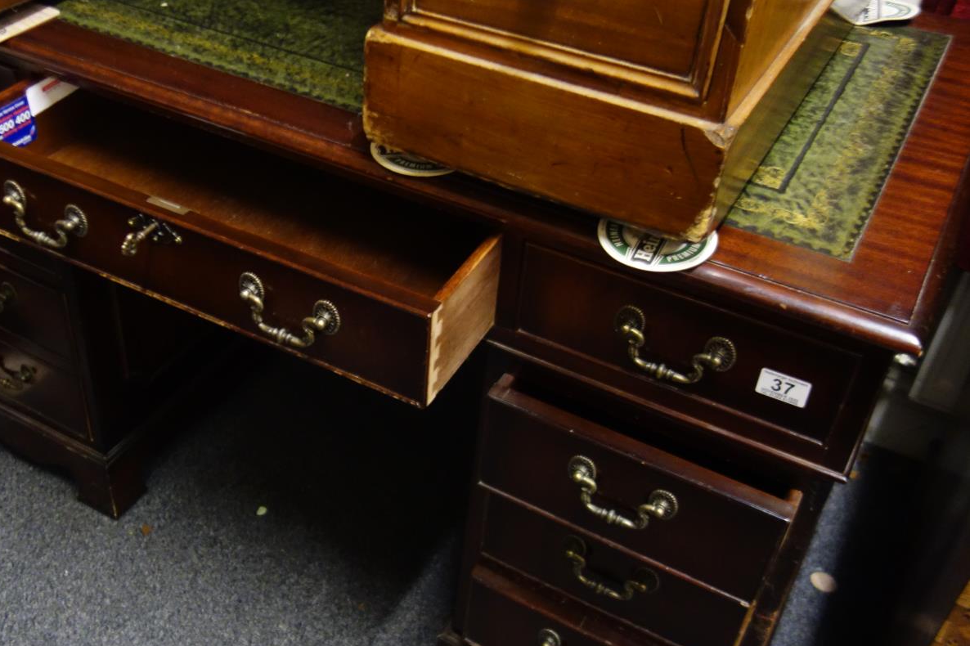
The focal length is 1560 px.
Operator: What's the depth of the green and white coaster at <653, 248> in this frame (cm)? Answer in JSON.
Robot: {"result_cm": 131}
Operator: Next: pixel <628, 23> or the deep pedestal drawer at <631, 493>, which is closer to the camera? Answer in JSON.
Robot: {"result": "pixel <628, 23>"}
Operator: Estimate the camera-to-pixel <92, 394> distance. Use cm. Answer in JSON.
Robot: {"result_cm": 187}
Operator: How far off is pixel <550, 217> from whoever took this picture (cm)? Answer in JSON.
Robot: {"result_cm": 135}
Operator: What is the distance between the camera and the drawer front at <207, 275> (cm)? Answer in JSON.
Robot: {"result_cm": 142}
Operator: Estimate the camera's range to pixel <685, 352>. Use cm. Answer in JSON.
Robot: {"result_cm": 136}
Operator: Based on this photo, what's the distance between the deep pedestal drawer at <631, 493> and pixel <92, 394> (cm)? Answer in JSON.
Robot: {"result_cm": 71}
